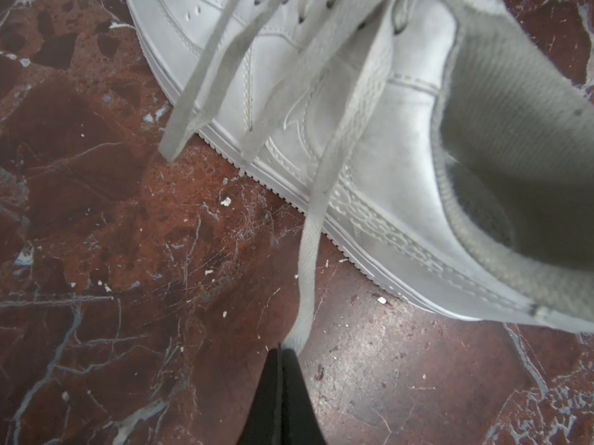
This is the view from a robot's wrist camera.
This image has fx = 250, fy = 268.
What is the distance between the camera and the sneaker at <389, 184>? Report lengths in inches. about 3.2 inches
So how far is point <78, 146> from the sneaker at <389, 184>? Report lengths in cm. about 18.7 centimeters
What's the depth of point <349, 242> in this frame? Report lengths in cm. about 12.7 centimeters
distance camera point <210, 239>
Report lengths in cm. about 15.4 centimeters
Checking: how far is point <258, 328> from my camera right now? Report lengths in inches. about 5.9 inches
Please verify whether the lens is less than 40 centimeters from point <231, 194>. yes
